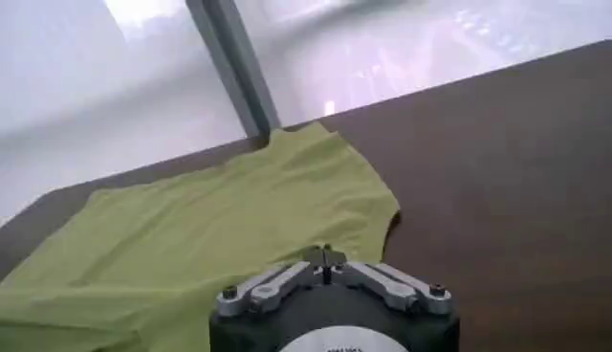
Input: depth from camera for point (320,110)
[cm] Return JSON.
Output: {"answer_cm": 71.7}
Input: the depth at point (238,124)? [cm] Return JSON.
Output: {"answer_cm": 75.6}
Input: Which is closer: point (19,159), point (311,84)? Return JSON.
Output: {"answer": "point (311,84)"}
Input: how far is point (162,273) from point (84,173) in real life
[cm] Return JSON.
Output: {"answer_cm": 65.2}
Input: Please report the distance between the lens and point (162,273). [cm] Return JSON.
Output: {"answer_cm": 37.1}
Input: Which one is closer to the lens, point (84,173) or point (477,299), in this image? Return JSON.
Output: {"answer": "point (477,299)"}
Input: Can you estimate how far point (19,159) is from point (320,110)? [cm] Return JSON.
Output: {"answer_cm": 82.3}
